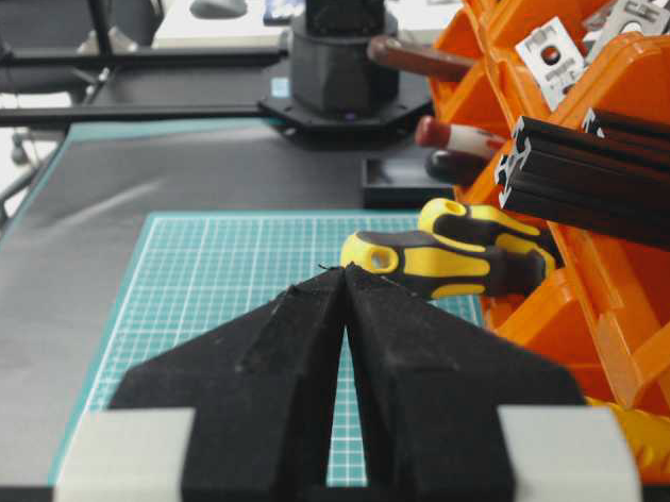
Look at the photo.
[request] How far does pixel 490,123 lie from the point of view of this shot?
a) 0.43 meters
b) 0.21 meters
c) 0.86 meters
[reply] a
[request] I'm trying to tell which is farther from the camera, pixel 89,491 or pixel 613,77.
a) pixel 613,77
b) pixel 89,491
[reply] a
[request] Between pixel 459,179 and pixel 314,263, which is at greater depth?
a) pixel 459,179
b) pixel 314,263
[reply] b
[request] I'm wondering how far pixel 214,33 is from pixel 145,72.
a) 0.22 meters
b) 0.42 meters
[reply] a
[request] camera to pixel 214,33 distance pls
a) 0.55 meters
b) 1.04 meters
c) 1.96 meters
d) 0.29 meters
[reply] b
